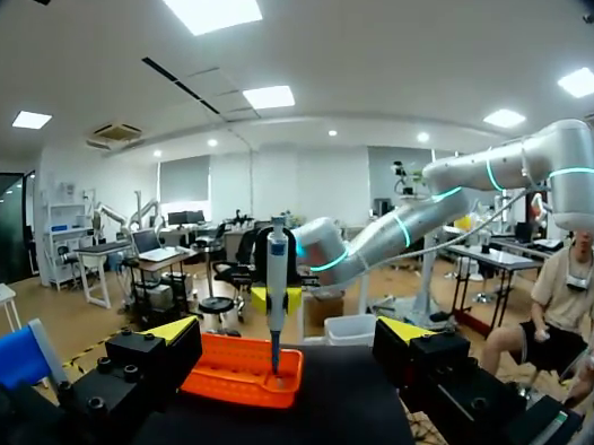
Quick one: depth of the spot at pixel (x=418, y=158)? Round it. Tell me briefly.
The depth is 16ft.
Along the viewing direction, how far away is the spot at pixel (x=127, y=176)? Round it. Tell me briefly.
I'd say 15ft.
Please compute the straight-line distance between the spot at pixel (x=472, y=105) and the spot at pixel (x=483, y=291). Round it. Tell me briefly.
Just about 9ft.
I need to know which is nearer the camera, the spot at pixel (x=114, y=333) or the spot at pixel (x=472, y=105). Tell me briefly.
Looks like the spot at pixel (x=114, y=333).
Quick one: depth of the spot at pixel (x=333, y=46)? Round it. Tell me briefly.
Roughly 6ft.
Tell me the distance from the viewpoint to the spot at pixel (x=208, y=306). Round it. Tell me briefly.
Depth: 6ft.
Camera-to-spot at pixel (x=483, y=291) range? Round it. Tell me briefly.
The depth is 8ft.
